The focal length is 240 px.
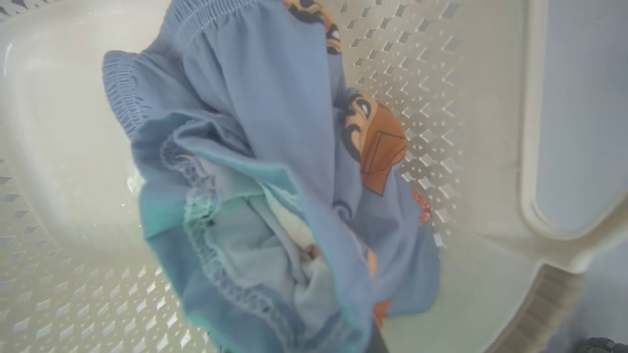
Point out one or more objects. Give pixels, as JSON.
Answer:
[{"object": "clothes", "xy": [274, 196]}]

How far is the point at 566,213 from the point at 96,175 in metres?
0.442

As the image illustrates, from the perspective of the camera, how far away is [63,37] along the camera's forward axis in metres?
0.135

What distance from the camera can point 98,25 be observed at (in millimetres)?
138

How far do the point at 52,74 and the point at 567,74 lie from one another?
413mm

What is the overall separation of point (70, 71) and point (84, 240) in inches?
4.81

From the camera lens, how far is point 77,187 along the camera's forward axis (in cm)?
16.4

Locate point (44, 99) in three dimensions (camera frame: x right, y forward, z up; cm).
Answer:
(-17.3, 14.5, 4.6)

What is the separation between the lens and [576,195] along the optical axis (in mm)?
249

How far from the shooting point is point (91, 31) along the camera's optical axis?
138 millimetres

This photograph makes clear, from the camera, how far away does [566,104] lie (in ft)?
0.724

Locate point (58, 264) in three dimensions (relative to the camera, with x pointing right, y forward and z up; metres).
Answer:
(-0.184, 0.164, -0.068)

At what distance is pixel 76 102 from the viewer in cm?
15.0

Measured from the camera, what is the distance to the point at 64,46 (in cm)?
13.8

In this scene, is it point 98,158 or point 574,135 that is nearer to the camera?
point 98,158

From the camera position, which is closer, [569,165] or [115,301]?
[115,301]

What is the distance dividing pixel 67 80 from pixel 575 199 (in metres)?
0.468
